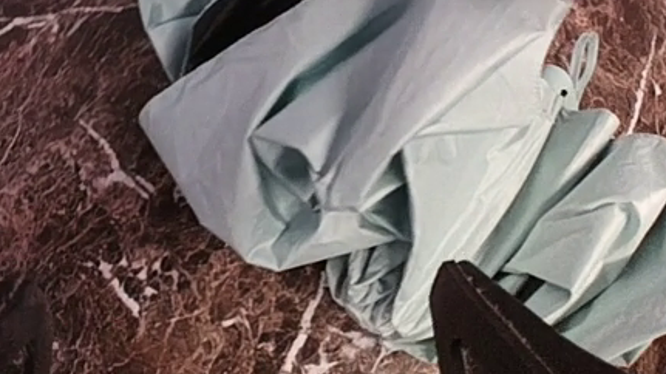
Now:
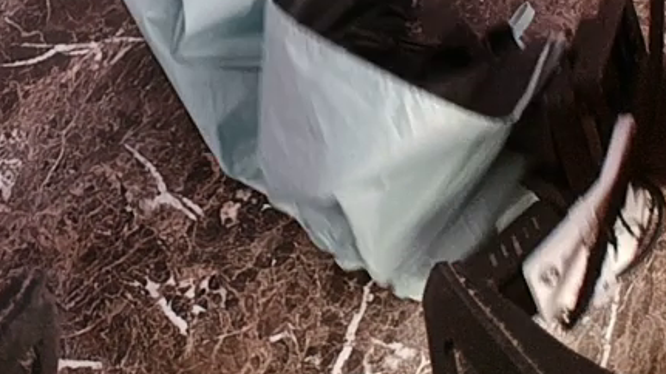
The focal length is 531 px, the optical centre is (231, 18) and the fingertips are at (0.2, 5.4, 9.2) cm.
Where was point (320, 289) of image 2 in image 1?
[275, 273]
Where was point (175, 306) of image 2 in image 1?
[127, 288]
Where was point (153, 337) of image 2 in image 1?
[106, 319]
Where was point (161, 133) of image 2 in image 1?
[115, 108]
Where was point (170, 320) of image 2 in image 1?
[123, 302]
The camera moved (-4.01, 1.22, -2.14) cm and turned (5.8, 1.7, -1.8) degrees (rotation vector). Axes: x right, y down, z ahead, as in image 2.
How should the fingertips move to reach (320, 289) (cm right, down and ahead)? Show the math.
Same point in image 1: (275, 273)
Lens distortion: too large to triangulate
Estimated depth ≈ 27.9 cm
Right of the camera ≈ 5.2 cm
Down from the camera ≈ 15.8 cm
Offset = (right, down, depth) - fingertips = (5.2, 15.8, 27.9) - (0.2, 5.4, 9.2) = (5.0, 10.4, 18.7) cm
If I closed now, would that point be between the fingertips? no
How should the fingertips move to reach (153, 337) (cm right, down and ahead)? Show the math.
Same point in image 1: (106, 319)
Lens distortion: too large to triangulate
Estimated depth ≈ 26.7 cm
Right of the camera ≈ -4.5 cm
Down from the camera ≈ 18.4 cm
Offset = (right, down, depth) - fingertips = (-4.5, 18.4, 26.7) - (0.2, 5.4, 9.2) = (-4.7, 13.0, 17.5) cm
If I closed now, would that point be between the fingertips? no
